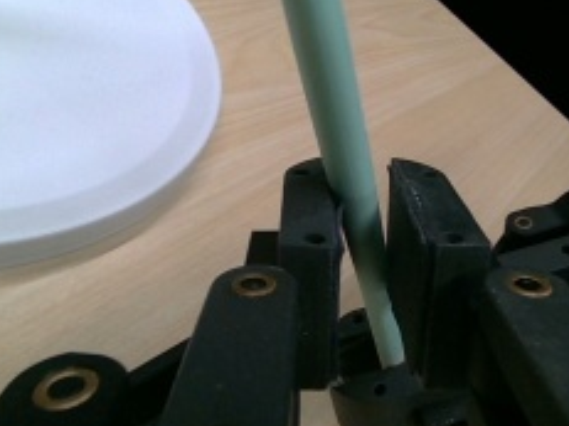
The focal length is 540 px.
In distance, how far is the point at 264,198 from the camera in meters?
0.222

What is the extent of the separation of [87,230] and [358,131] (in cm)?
10.9

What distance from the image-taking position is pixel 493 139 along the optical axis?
13.79 inches

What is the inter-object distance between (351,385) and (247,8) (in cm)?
24.4

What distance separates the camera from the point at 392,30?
0.380 m

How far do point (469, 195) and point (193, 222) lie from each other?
166mm

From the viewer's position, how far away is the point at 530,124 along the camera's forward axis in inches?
15.45

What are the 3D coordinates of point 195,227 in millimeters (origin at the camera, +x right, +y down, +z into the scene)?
(-32, 5, 198)

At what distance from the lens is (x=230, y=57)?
0.887 feet

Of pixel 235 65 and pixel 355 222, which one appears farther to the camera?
pixel 235 65

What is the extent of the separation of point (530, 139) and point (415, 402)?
1.023 ft

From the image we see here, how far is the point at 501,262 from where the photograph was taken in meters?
0.141

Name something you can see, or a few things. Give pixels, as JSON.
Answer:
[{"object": "green handle", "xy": [314, 35]}]

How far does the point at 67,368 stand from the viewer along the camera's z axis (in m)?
0.063

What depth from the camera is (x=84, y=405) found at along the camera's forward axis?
0.058 metres

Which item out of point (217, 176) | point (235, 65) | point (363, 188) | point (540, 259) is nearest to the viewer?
point (363, 188)

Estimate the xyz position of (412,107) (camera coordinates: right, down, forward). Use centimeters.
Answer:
(7.9, -6.6, 32.5)

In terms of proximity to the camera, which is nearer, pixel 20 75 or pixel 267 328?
pixel 267 328
